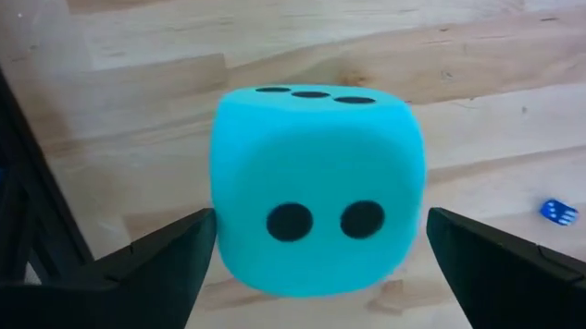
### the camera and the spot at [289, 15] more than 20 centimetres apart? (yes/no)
No.

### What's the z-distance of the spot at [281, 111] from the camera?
The spot at [281, 111] sits about 0.093 metres away.

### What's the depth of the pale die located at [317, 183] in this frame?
Approximately 0.094 metres.

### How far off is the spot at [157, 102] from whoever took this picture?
Approximately 0.163 metres.

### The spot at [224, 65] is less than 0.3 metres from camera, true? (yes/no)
Yes.

